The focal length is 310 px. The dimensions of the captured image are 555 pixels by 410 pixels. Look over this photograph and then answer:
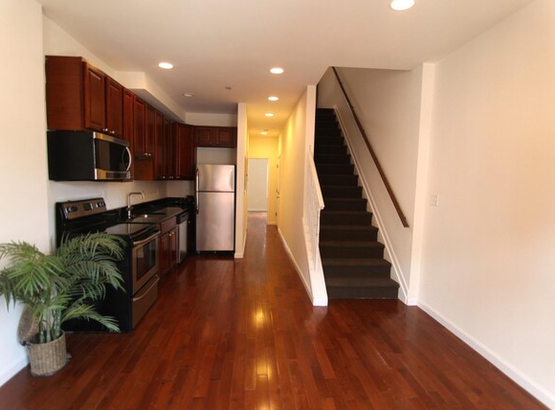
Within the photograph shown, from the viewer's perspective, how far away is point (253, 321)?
9.72 feet

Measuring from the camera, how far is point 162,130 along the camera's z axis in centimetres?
468

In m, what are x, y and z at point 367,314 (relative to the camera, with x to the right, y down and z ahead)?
(0.94, 1.14, 3.21)

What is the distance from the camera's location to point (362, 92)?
16.1ft

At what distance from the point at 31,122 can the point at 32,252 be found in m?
0.99

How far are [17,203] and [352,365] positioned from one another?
103 inches

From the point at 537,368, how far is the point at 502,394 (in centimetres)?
28

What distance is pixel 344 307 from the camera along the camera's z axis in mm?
3367

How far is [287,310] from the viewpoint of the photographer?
10.6 feet

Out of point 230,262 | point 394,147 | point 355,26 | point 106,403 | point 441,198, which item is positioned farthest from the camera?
point 230,262

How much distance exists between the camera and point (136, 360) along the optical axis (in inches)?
89.2

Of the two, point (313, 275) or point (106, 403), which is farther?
point (313, 275)

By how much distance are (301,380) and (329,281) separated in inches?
65.3

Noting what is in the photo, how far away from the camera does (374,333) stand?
2.80 metres

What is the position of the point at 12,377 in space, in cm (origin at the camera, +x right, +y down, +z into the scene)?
(-177, 115, 201)

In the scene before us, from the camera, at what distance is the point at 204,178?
5.35 metres

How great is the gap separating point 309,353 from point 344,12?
2586 millimetres

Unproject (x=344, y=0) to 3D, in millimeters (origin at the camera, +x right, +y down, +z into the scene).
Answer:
(451, -1371, 2087)

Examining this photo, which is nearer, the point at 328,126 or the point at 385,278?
the point at 385,278

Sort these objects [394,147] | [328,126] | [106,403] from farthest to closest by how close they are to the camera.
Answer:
[328,126] > [394,147] > [106,403]

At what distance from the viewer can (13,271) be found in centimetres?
173

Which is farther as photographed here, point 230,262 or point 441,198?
point 230,262

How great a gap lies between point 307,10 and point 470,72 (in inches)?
61.8
